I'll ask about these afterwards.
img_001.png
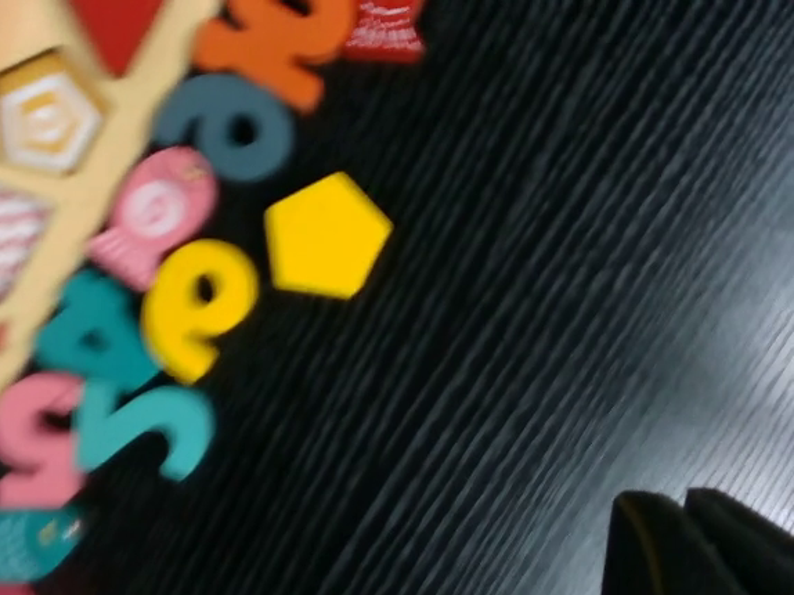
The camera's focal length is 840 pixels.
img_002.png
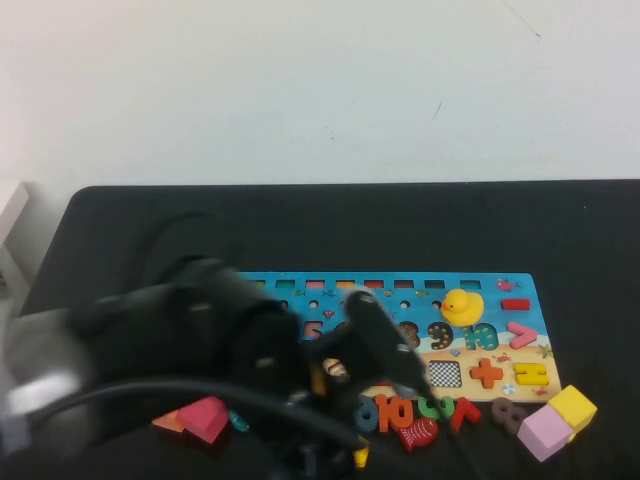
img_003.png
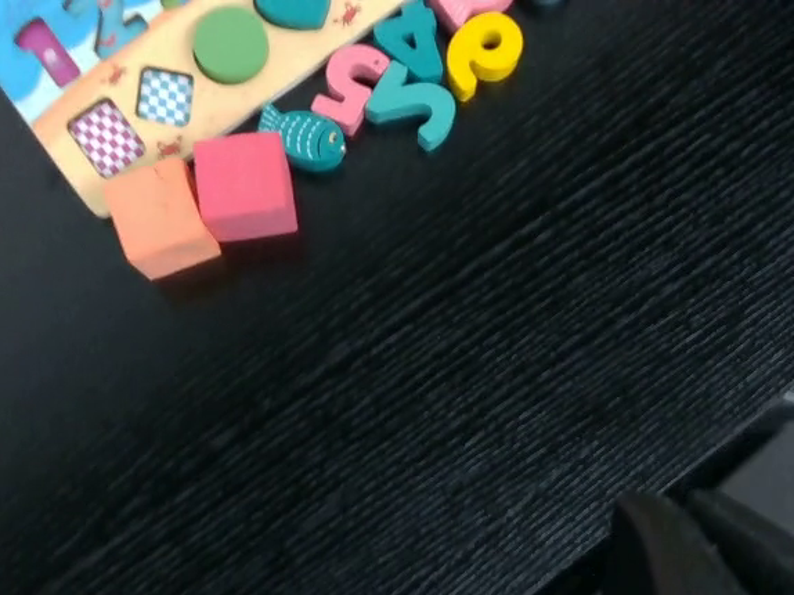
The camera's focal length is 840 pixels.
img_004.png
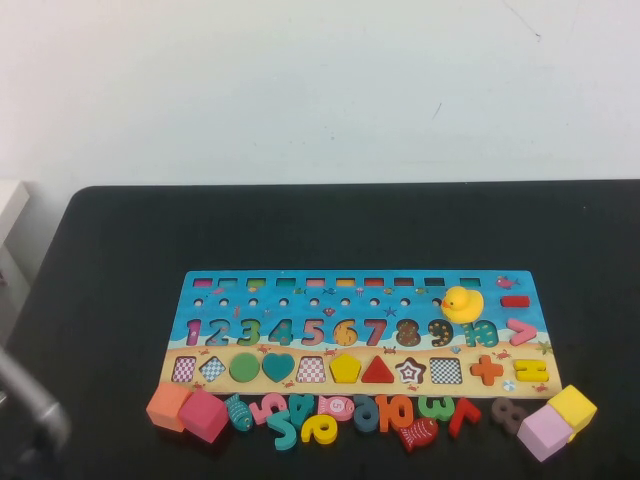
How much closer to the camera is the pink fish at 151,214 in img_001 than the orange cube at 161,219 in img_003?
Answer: 110 mm
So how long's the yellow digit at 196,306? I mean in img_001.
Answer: 40 mm
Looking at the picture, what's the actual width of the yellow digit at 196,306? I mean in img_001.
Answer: 27 mm
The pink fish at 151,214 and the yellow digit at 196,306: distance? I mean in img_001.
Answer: 30 mm
